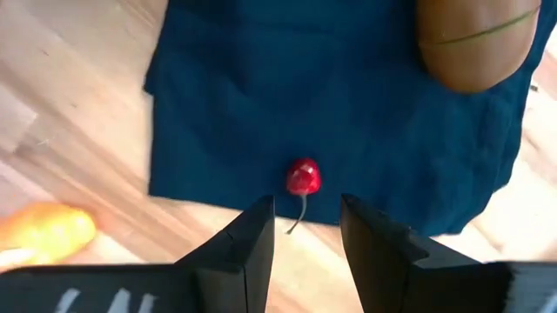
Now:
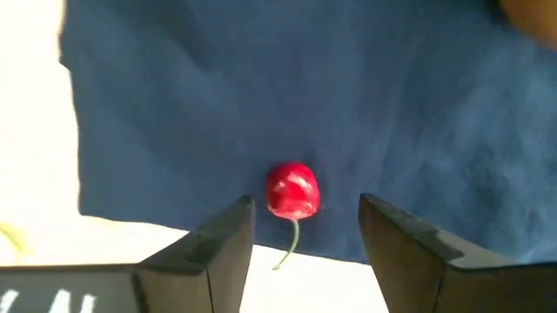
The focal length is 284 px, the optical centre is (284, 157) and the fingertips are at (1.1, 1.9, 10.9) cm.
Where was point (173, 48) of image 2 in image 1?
[227, 80]
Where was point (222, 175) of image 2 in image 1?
[254, 166]
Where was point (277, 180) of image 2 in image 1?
[292, 169]
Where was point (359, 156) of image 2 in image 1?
[345, 155]
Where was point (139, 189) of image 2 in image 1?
[196, 177]
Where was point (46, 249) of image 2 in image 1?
[119, 221]
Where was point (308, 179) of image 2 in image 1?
[313, 168]
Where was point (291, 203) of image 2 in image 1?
[302, 183]
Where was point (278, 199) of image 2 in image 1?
[293, 181]
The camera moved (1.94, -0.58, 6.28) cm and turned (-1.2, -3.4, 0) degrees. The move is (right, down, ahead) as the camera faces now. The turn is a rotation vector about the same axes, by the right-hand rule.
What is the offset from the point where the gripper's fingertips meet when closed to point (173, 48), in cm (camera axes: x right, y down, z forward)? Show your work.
Match in image 1: (227, 80)
Lens distortion: small
Without the rotation = (227, 80) rotated by (1.2, 3.4, 0) degrees = (244, 74)
Parallax in x = 244 - 173 = 71 px
Pixels from centre = 244 - 284 = -40 px
Depth = (focal length * move right - pixels from centre * move ahead) / parallax = (284 * 1.94 - (-40) * 6.28) / 71 = (550.96 - (-251.2)) / 71 = 802.16 / 71 = 11.3 cm
Right of the camera = (x - centre x) * depth / focal length = (173 - 284) * 11.3 / 284 = -4.4 cm
Down from the camera = (y - centre y) * depth / focal length = (48 - 157) * 11.3 / 284 = -4.3 cm
Offset = (right, down, depth) - fingertips = (-4.4, -4.3, 11.3) - (1.1, 1.9, 10.9) = (-5.5, -6.2, 0.4) cm
Between the fingers? no
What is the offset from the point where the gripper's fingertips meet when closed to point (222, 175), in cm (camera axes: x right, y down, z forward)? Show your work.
Match in image 1: (254, 166)
Lens distortion: small
Without the rotation = (254, 166) rotated by (1.2, 3.4, 0) degrees = (271, 160)
Parallax in x = 271 - 222 = 49 px
Pixels from centre = 271 - 284 = -13 px
Depth = (focal length * move right - pixels from centre * move ahead) / parallax = (284 * 1.94 - (-13) * 6.28) / 49 = (550.96 - (-81.64)) / 49 = 632.6 / 49 = 12.9 cm
Right of the camera = (x - centre x) * depth / focal length = (222 - 284) * 12.9 / 284 = -2.8 cm
Down from the camera = (y - centre y) * depth / focal length = (175 - 157) * 12.9 / 284 = 0.8 cm
Offset = (right, down, depth) - fingertips = (-2.8, 0.8, 12.9) - (1.1, 1.9, 10.9) = (-3.9, -1.1, 2.0) cm
Between the fingers? no
